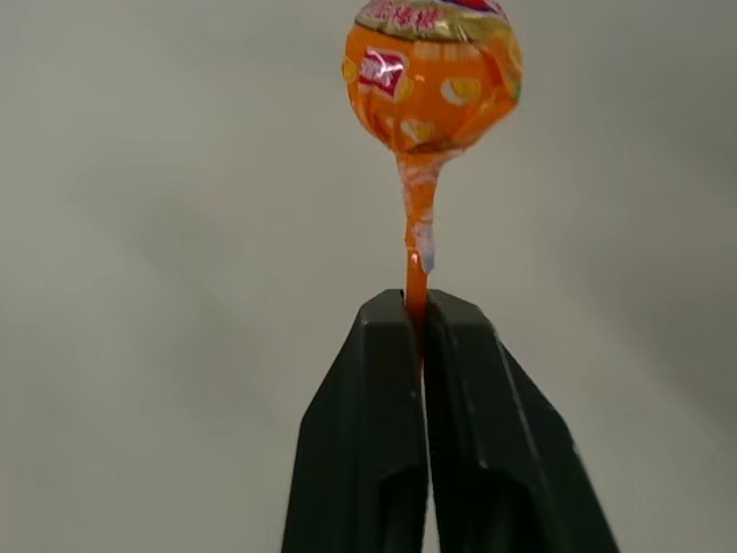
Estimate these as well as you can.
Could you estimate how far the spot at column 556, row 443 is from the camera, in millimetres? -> 63 mm
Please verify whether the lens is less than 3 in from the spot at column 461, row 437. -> yes
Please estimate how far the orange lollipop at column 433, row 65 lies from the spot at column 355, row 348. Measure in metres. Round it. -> 0.05 m
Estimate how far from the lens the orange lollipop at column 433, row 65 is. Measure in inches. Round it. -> 4 in
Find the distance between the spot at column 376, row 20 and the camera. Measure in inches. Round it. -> 4 in
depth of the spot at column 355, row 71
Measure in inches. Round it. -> 4 in
